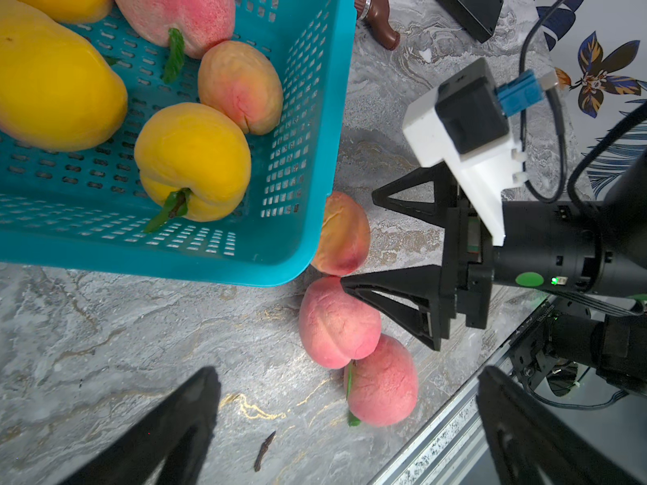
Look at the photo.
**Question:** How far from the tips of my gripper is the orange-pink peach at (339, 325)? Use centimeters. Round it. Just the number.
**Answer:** 13

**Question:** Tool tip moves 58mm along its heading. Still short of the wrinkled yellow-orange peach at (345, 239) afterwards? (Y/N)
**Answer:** Y

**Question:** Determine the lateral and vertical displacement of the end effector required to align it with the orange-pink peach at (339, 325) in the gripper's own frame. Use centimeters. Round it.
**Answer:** left: 1 and down: 8

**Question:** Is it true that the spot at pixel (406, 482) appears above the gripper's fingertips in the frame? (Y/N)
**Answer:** N

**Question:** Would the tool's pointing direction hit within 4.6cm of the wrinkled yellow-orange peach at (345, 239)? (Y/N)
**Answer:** Y

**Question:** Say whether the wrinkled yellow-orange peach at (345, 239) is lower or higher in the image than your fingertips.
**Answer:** higher

